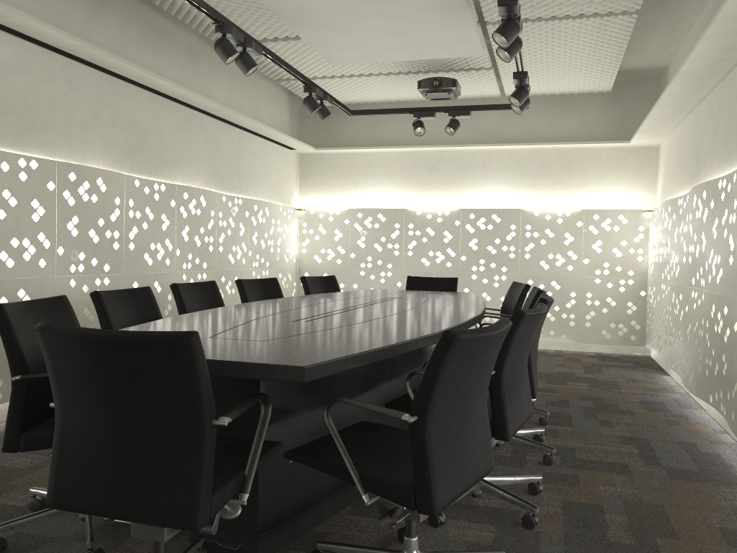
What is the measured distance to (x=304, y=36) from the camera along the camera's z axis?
362 centimetres

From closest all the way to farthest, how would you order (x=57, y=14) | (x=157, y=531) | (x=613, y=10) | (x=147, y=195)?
(x=157, y=531) → (x=57, y=14) → (x=613, y=10) → (x=147, y=195)

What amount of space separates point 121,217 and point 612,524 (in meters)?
3.35

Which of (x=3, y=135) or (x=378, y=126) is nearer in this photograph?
(x=3, y=135)

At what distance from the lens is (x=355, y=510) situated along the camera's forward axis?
7.59ft

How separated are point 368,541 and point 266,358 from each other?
2.70 ft

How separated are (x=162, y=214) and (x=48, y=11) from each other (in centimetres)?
148

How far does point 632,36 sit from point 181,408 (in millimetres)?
4851

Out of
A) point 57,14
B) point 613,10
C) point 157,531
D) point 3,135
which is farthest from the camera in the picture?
point 613,10

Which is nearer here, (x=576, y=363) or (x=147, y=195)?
(x=147, y=195)

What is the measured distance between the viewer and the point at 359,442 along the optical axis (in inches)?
71.8

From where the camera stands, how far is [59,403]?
1517 millimetres

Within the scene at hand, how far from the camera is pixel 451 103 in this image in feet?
21.9

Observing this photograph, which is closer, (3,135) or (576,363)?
(3,135)

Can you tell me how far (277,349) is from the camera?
5.85ft

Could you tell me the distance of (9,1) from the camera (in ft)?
10.9

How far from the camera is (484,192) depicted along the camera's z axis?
21.7 feet

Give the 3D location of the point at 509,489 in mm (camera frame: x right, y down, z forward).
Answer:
(563, 850, 2552)

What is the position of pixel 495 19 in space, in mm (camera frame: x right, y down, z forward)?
(842, -1701, 4231)

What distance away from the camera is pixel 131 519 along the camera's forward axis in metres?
1.44

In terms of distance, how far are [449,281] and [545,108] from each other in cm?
245

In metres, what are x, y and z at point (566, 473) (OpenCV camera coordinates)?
(0.85, 0.85, 2.76)

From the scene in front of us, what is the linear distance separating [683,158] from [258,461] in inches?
178
